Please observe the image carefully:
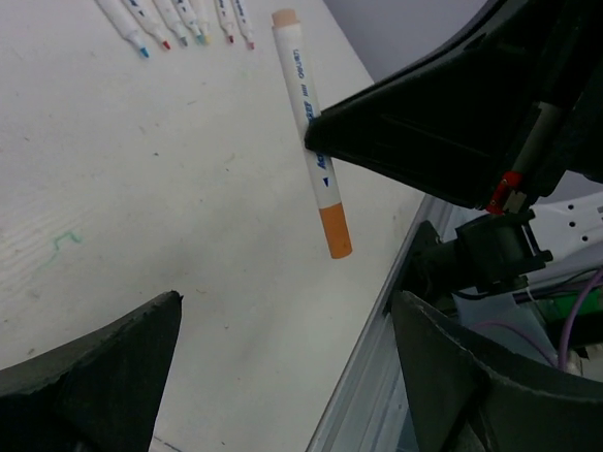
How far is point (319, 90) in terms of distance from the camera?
0.53 metres

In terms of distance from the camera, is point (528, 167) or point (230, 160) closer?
point (528, 167)

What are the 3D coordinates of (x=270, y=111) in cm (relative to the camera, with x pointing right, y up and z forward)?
(-3.3, 12.2, 43.2)

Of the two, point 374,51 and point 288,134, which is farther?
point 374,51

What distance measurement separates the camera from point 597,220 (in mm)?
391

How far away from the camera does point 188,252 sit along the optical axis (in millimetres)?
299

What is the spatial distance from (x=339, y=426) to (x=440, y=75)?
29.2 cm

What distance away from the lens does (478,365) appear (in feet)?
0.26

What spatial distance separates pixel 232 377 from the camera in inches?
11.32

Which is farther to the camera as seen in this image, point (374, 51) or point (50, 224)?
point (374, 51)

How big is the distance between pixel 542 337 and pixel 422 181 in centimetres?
79.5

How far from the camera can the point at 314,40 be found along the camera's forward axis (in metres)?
0.56

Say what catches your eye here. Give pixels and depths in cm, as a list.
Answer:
- orange cap (335, 233): 20.5 cm

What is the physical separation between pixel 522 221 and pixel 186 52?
1.238 feet

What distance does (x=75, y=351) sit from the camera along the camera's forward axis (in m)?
0.09

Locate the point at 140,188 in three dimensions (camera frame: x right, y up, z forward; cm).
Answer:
(-11.5, 2.7, 29.1)

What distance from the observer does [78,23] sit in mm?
303

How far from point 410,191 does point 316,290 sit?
30.1 centimetres
